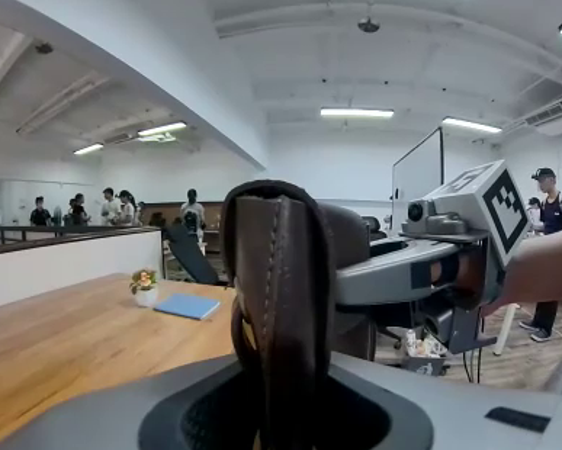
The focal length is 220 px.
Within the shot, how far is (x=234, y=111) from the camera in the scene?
10.077ft

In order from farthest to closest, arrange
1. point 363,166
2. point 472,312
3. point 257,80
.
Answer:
1. point 363,166
2. point 257,80
3. point 472,312

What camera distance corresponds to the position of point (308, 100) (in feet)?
12.692

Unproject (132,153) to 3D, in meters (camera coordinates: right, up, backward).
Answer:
(-4.194, 2.106, -5.397)

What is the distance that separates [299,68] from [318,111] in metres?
1.156

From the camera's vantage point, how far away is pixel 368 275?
139mm

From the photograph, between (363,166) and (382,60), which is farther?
(363,166)

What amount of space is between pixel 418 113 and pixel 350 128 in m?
1.535

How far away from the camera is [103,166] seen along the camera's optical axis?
5.469 m

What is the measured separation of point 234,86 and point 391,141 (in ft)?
11.785

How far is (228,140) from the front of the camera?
2972 mm

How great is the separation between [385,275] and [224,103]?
3205 millimetres

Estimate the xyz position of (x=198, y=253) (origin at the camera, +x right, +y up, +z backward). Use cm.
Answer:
(-75.4, -25.4, -190.1)

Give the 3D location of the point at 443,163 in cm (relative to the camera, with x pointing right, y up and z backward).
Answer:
(103.0, 40.4, -119.3)

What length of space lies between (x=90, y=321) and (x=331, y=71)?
4.214m

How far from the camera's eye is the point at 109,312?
2.121ft

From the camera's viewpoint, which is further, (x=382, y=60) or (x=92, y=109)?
(x=92, y=109)

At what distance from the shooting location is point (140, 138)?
424.4cm

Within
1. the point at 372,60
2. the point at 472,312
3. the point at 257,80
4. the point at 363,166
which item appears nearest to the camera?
the point at 472,312

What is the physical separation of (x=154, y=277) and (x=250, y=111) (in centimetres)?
372.9

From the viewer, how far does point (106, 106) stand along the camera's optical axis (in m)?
3.602

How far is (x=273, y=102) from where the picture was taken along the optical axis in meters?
3.967
